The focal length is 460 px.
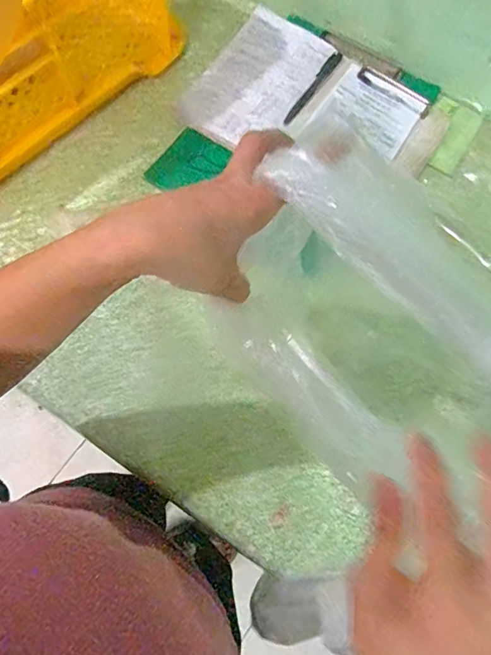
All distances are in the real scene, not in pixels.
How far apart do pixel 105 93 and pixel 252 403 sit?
39.5 centimetres

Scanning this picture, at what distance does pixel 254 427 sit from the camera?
0.438 metres

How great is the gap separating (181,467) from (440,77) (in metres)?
0.584

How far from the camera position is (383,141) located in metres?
0.543

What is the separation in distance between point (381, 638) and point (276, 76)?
0.573 m

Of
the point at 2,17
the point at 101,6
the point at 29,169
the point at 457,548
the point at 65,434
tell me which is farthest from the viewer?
the point at 65,434

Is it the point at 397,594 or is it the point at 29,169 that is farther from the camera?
the point at 29,169

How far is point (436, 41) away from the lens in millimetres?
586

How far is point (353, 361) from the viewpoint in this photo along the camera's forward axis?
452 mm

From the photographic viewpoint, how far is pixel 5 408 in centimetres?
118.4

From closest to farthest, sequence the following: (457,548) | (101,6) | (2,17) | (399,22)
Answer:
1. (457,548)
2. (2,17)
3. (101,6)
4. (399,22)

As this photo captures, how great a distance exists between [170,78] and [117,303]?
0.984 feet

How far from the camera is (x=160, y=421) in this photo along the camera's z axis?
431 millimetres

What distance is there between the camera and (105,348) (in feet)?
1.485

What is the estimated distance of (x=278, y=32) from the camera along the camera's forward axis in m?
0.596

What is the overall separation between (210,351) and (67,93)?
1.048 ft

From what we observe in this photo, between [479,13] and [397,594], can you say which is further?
[479,13]

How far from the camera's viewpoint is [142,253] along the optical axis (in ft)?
0.814

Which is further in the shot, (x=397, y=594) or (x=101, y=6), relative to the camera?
(x=101, y=6)

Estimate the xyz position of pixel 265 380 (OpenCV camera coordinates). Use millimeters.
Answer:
(19, 52, 449)

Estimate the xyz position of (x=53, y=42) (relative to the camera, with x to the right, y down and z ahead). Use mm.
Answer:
(-185, -274, 443)

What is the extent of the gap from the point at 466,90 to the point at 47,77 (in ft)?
1.664

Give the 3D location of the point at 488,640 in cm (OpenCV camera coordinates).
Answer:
(10.4, 13.4, 19.6)
